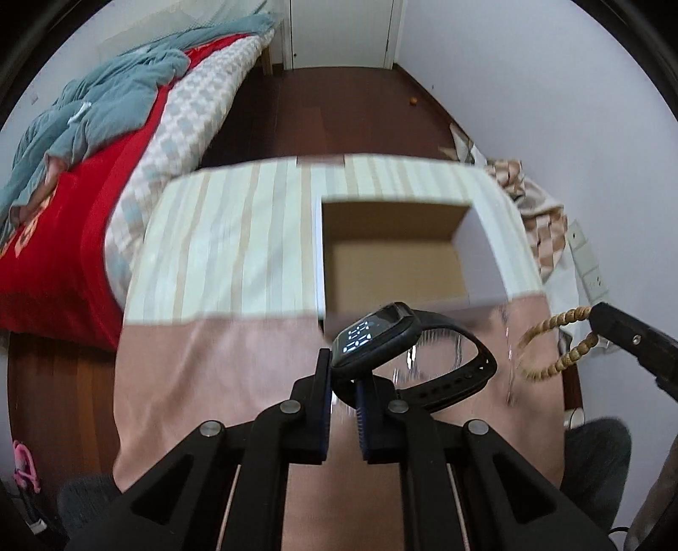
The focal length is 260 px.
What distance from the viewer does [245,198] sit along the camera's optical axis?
0.33 metres

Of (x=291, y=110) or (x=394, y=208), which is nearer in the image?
(x=394, y=208)

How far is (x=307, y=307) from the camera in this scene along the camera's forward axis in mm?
272

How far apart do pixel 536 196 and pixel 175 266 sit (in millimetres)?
979

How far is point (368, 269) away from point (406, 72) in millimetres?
2160

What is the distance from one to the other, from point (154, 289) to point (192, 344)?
10.0 cm

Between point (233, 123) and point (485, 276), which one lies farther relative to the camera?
point (233, 123)

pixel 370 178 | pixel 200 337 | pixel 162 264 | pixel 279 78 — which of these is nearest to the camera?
pixel 200 337

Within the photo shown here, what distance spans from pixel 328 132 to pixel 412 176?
97.1 cm

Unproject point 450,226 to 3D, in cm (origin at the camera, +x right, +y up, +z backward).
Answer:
(13.5, 7.6, -29.5)

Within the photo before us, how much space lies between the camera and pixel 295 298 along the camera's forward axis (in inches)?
10.85

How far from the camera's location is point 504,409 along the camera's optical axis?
0.23m

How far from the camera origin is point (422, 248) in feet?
1.01

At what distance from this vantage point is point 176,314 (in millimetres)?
257

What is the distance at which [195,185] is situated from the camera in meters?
0.34

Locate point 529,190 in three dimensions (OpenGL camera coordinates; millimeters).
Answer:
(657, 340, -684)

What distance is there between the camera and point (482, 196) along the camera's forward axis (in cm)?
35.8

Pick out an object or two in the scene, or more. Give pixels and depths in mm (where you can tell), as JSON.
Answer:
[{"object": "cream striped cloth", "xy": [220, 246], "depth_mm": 296}, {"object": "bracelet", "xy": [551, 352]}, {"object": "black smartwatch", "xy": [373, 339], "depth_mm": 92}]
